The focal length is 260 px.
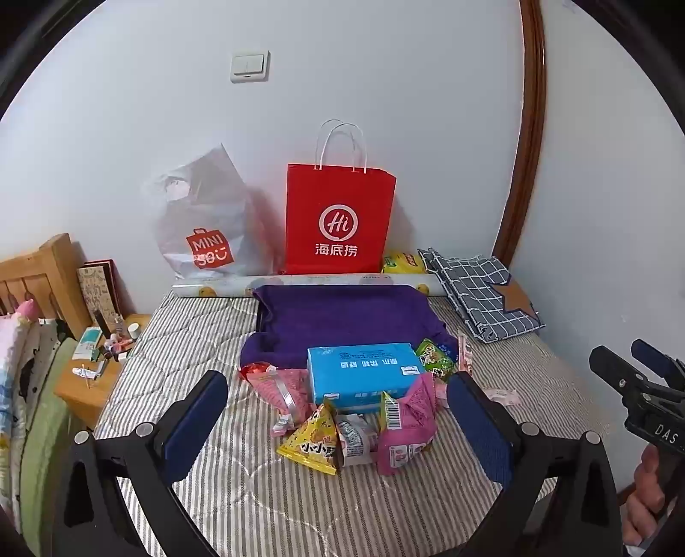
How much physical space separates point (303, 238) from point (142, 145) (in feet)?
1.658

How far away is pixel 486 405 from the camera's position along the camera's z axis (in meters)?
0.076

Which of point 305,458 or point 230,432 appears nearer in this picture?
point 305,458

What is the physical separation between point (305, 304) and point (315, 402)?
0.268m

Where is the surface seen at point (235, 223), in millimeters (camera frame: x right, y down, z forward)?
(-202, -148, 483)

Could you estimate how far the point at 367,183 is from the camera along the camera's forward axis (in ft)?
1.671

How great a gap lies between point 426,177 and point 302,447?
667 mm

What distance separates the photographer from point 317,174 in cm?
49.1

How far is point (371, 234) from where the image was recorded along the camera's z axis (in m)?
0.576

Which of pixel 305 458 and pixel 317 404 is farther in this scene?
pixel 317 404

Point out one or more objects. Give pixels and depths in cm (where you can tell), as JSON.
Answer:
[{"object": "striped mattress", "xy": [257, 506], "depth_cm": 20.6}, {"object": "red paper bag", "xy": [341, 223], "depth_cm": 55.7}, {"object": "white plastic bag", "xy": [201, 223], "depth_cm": 45.6}, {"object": "purple cloth", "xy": [343, 317], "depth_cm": 51.7}, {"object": "wooden nightstand", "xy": [86, 386]}, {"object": "blue box", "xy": [364, 375], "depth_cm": 31.9}]

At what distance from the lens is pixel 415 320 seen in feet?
1.696

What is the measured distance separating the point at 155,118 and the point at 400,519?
880 millimetres

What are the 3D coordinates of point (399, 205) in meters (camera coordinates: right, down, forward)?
(0.165, -0.245, 0.659)

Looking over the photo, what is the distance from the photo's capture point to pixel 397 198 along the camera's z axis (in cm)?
64.7

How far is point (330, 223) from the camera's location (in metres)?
0.555

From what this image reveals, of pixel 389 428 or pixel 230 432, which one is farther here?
pixel 230 432

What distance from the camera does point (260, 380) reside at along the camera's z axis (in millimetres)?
308
